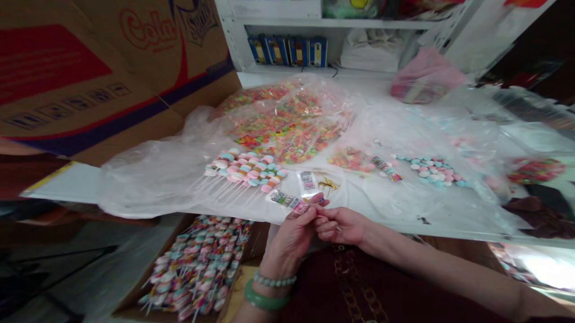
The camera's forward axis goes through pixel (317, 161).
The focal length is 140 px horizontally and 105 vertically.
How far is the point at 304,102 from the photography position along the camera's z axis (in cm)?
57.7

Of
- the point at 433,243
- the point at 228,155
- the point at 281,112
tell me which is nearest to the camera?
the point at 228,155

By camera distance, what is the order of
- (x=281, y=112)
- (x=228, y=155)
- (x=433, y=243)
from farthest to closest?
(x=433, y=243) > (x=281, y=112) > (x=228, y=155)

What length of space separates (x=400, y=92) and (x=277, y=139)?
2.315 feet

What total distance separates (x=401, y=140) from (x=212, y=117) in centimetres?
61.8

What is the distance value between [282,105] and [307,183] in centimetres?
41.2

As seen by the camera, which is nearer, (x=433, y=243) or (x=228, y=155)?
(x=228, y=155)

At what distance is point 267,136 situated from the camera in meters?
0.555

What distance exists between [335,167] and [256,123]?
388 millimetres

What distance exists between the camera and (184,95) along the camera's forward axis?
1.614 ft

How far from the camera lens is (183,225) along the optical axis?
56.6 cm

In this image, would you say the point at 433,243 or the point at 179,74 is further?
the point at 433,243

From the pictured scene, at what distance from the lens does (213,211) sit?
1.194ft

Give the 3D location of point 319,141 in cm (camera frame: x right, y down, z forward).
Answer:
(0.8, -9.4, 52.0)

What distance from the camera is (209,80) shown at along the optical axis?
22.07 inches

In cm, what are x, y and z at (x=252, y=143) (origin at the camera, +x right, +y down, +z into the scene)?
(-22.8, -8.5, 50.8)

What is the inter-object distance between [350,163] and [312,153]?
0.135 m

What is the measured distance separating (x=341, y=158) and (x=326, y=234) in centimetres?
29.3

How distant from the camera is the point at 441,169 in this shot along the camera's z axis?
444 mm

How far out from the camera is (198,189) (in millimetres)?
383

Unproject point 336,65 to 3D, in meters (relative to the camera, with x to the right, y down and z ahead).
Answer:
(0.136, -0.941, 1.062)

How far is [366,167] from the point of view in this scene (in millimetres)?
461
